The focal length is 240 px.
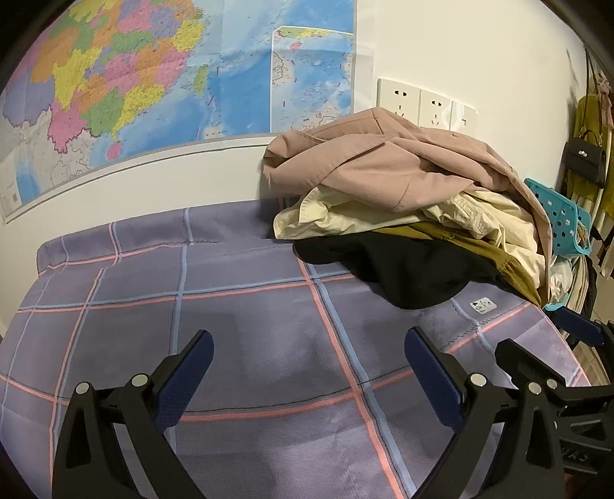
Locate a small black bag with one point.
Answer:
(585, 161)

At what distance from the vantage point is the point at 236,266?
0.836 feet

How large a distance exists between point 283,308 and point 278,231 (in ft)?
0.321

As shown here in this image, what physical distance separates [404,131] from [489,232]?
0.482ft

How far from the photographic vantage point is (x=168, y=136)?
0.244 meters

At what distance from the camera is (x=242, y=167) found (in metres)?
0.281

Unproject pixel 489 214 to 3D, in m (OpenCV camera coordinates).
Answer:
(0.207, -0.055, 0.205)

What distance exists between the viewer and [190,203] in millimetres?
295

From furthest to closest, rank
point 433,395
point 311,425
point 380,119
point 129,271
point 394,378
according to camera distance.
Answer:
point 129,271 > point 380,119 > point 394,378 > point 311,425 > point 433,395

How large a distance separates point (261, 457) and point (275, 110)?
13.23 inches

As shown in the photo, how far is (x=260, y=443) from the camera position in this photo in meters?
0.118

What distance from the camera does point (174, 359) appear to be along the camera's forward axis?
0.077m

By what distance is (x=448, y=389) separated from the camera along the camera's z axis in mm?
64

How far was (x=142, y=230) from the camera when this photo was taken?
287 millimetres

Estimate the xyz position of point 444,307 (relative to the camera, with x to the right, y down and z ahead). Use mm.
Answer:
(141, 45, 211)

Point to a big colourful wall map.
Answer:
(127,88)

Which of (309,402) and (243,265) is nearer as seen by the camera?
(309,402)

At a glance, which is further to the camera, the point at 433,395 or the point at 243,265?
the point at 243,265

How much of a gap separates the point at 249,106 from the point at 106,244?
1.017ft
